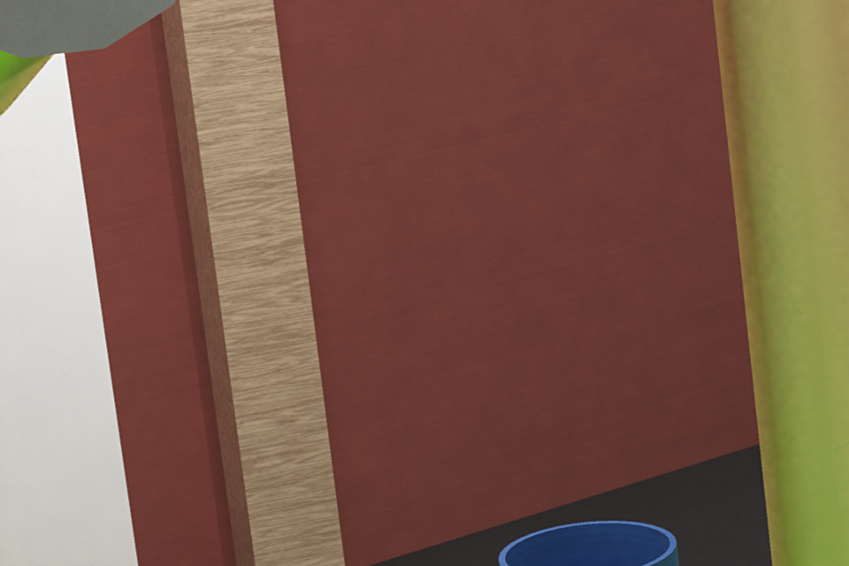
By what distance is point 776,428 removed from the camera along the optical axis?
963 mm

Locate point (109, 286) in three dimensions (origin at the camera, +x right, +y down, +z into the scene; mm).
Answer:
(-477, 6, 4427)

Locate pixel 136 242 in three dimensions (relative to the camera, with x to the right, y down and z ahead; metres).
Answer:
(-0.437, -0.061, 4.442)

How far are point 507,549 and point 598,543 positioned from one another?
0.052m

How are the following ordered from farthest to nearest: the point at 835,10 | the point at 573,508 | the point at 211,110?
the point at 573,508, the point at 211,110, the point at 835,10

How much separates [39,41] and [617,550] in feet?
2.164

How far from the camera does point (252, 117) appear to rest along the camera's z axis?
168.82 inches

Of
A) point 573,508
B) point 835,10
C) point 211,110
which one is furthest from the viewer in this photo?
point 573,508

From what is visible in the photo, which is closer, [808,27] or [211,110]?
[808,27]

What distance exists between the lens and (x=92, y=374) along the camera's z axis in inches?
133.32

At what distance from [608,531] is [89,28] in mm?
651

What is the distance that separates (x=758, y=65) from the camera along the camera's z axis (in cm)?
92.8

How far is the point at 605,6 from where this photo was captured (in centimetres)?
484.9

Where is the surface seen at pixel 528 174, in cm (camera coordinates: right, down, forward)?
(17.1, -17.8, 481.1)

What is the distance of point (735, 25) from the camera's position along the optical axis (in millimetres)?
932

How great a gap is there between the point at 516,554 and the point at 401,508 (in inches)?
132.41

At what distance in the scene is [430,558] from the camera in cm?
474.4

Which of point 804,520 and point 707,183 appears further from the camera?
point 707,183

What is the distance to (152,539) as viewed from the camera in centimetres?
452.4

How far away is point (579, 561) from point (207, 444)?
3153 mm

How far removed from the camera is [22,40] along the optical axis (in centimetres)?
83.0

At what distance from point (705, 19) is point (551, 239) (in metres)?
0.473
